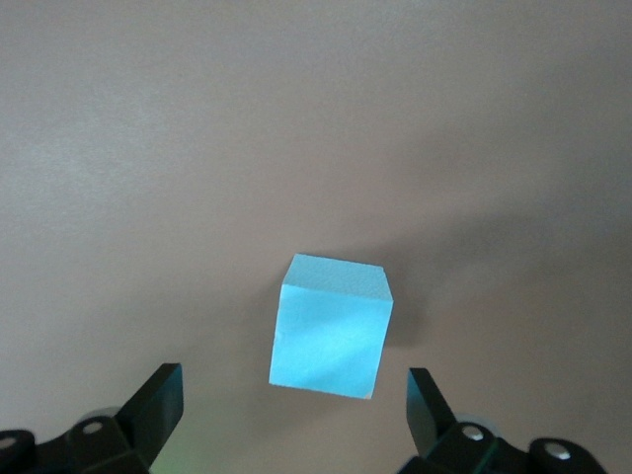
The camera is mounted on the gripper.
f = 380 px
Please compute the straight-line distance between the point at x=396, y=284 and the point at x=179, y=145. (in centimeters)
Looks like 16.5 centimeters.
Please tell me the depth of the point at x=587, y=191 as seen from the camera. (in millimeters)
Around 239 millimeters.
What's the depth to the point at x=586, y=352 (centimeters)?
The point at x=586, y=352 sits about 26.8 centimeters away.
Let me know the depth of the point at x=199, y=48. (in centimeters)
21.9 centimeters or so.
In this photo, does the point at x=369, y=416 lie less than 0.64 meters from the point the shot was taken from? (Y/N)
Y
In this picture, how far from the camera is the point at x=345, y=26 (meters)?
Maybe 0.215 meters.
